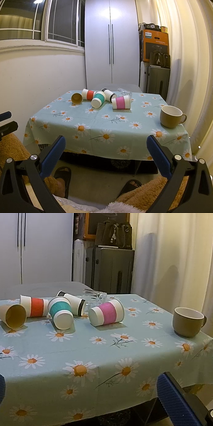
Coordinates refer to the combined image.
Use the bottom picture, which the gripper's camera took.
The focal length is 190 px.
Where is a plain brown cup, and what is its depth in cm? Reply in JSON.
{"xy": [12, 316], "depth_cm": 51.2}
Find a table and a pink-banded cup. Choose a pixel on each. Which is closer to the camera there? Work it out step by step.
Table: pixel (50, 392), depth: about 35.6 cm
Pink-banded cup: pixel (106, 312), depth: about 54.5 cm
Compare the depths: 35.6 < 54.5
Answer: table
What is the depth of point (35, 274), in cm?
177.5
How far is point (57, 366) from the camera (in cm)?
37.4
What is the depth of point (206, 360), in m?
0.499
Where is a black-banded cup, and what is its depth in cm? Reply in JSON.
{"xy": [75, 303], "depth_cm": 60.6}
